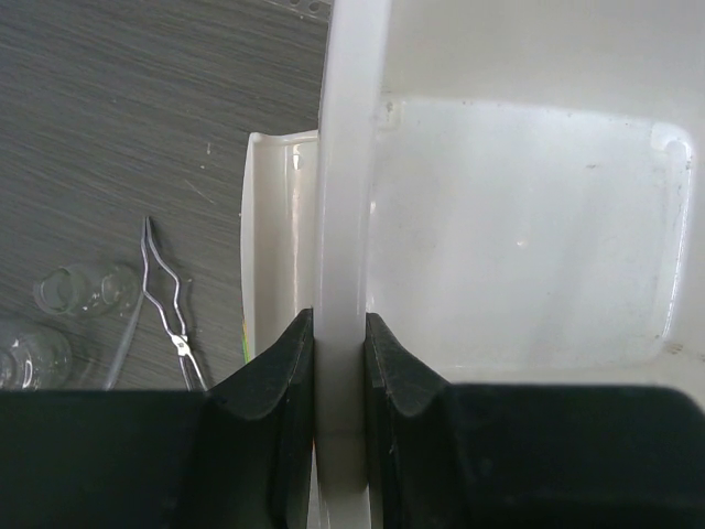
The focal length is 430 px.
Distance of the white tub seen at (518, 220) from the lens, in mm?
293 millimeters

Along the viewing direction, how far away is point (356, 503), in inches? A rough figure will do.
5 inches

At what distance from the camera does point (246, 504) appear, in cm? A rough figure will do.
5 centimeters

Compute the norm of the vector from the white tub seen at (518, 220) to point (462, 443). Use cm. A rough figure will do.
29 centimeters

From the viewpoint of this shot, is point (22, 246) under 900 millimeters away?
yep

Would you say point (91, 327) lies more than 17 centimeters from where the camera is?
yep

